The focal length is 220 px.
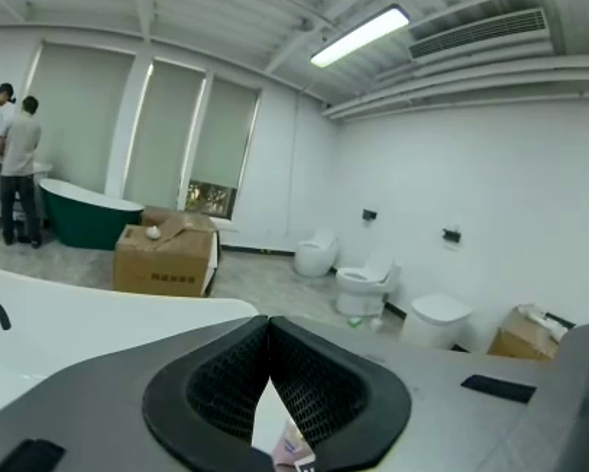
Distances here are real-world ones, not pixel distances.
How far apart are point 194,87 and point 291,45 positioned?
145.6 cm

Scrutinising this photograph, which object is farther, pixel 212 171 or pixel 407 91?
pixel 212 171

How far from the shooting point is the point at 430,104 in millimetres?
2061

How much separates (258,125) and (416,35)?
2217mm

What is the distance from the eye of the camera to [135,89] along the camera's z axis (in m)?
1.939

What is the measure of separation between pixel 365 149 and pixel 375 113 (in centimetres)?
53.2

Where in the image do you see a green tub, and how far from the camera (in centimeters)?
(86, 210), 155.7 centimeters

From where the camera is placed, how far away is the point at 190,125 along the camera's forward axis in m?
2.481

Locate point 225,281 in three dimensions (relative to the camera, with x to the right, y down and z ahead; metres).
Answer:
(-0.710, 0.487, 2.187)

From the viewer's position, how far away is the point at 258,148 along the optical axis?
292.5cm

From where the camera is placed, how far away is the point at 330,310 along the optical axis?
220.6 cm

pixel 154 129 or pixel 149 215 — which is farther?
pixel 154 129

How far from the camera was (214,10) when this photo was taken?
146.7 cm

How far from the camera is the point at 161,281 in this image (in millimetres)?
1472

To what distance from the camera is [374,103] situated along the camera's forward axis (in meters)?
2.442

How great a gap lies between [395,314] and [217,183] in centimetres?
281.4

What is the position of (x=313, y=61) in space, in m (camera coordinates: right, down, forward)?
(0.257, -1.832, 1.906)
